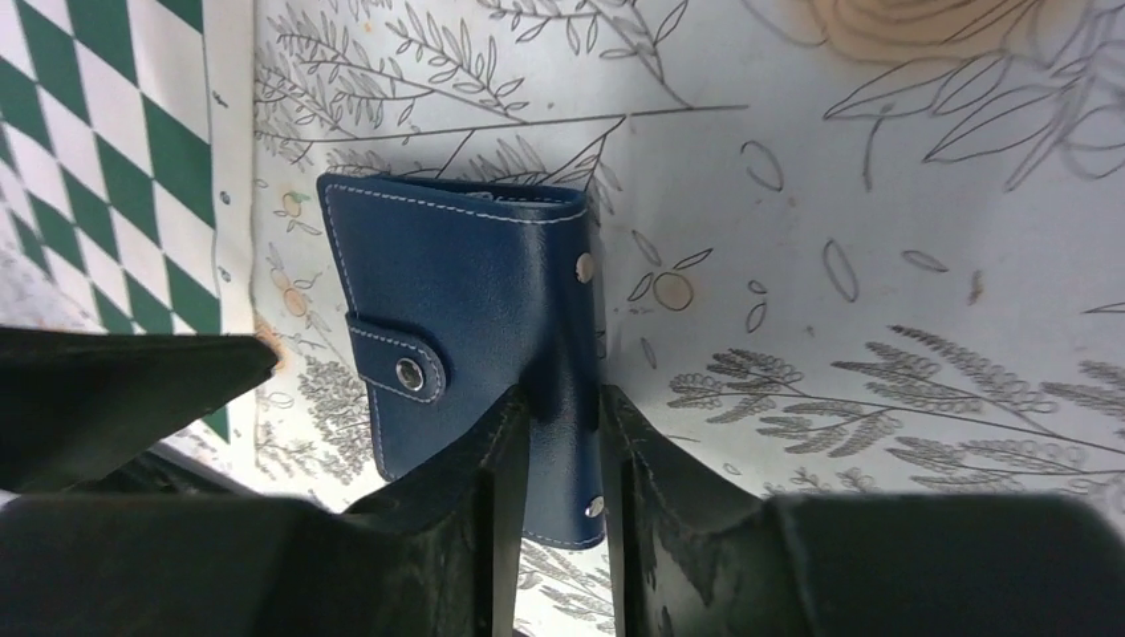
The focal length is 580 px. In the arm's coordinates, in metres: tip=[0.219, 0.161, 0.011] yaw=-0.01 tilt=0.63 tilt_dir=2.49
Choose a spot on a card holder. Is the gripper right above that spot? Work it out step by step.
Card holder: pixel (458, 252)
Spot straight below the gripper: (564, 395)
Gap right in the picture ≈ -0.023 m
Gap up in the picture ≈ 0.039 m
Picture right, in the arm's axes = (cos(yaw), sin(yaw)) = (cos(-0.01), sin(-0.01)) = (1.000, -0.010)
Picture up, in the arm's axes = (-sin(yaw), cos(yaw)) = (0.010, 1.000)
Move = gap right × picture right + gap up × picture up = -0.023 × (1.000, -0.010) + 0.039 × (0.010, 1.000) = (-0.023, 0.039) m
Goal = tip + move = (0.219, 0.161) + (-0.023, 0.039) = (0.196, 0.200) m
Length of the move = √((-0.023)² + 0.039²) = 0.045 m
Lined up (within 0.02 m)? 0.045 ≥ 0.02, so no
